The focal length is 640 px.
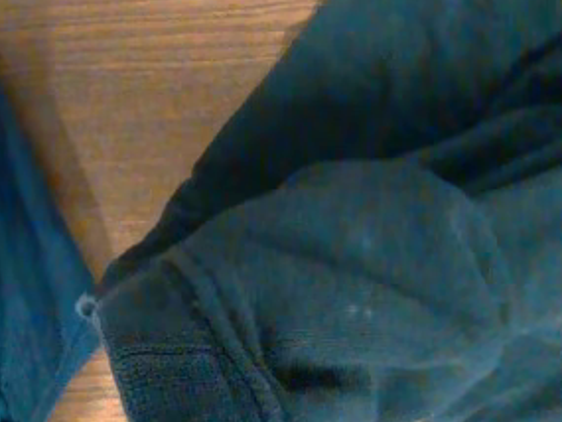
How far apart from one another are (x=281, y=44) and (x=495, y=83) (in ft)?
0.337

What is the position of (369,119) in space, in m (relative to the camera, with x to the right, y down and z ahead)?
(0.041, -0.044, 0.322)

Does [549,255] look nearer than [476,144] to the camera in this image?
Yes

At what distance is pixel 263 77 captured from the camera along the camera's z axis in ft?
1.049

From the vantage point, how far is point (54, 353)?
285mm

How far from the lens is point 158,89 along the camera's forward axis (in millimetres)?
318

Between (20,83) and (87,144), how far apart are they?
0.156 ft

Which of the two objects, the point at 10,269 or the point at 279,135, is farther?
the point at 279,135

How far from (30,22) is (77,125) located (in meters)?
0.059

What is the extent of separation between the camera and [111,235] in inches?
12.25

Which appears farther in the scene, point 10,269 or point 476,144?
point 476,144

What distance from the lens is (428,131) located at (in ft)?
1.058

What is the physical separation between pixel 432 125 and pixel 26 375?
22.5cm

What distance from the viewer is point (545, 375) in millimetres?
299

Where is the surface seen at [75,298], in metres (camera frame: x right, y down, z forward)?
(-0.097, 0.041, 0.290)

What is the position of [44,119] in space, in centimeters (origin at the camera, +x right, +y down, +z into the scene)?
(-12.0, -4.7, 31.4)

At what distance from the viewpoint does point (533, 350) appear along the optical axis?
0.294m

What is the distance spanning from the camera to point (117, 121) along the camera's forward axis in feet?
1.035

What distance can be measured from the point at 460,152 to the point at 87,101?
0.180 metres

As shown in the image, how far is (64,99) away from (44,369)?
0.441ft

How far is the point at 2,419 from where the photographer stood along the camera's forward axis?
0.871 feet
